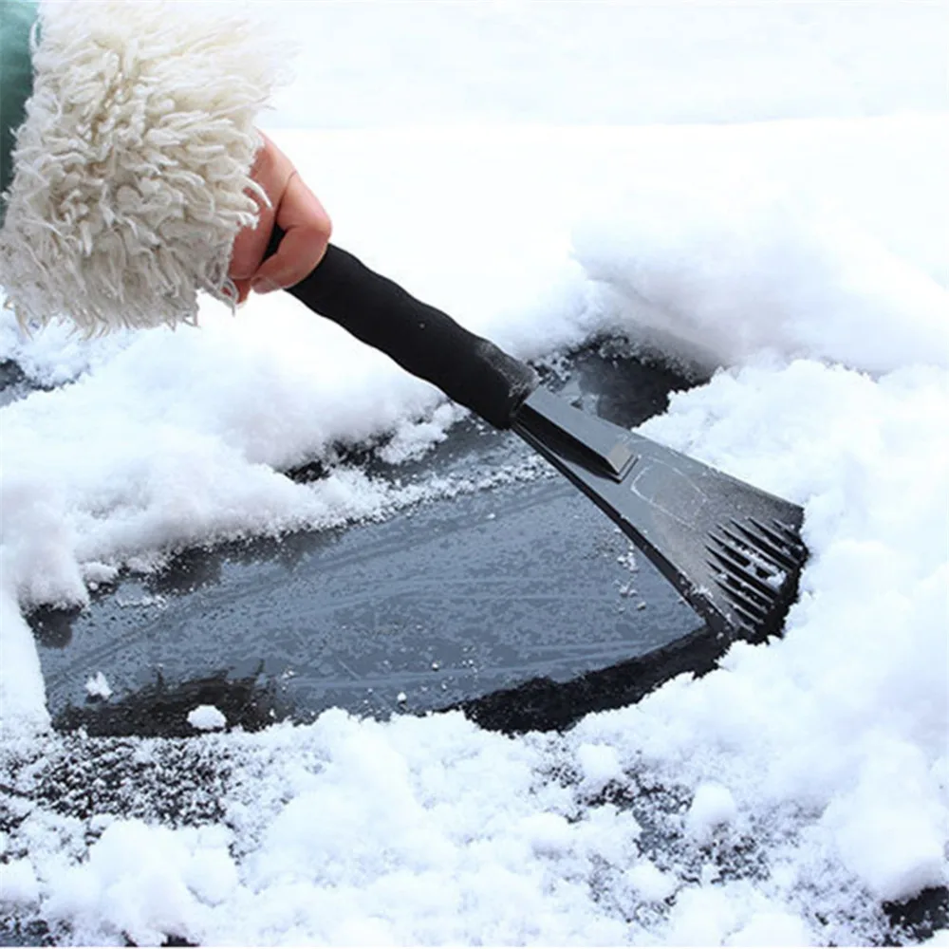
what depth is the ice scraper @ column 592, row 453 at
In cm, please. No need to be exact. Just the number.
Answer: 90
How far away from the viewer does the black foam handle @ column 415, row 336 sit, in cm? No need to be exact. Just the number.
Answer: 89
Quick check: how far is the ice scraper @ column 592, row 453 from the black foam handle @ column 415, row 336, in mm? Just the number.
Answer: 91
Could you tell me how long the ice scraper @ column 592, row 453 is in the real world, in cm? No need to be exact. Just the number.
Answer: 27
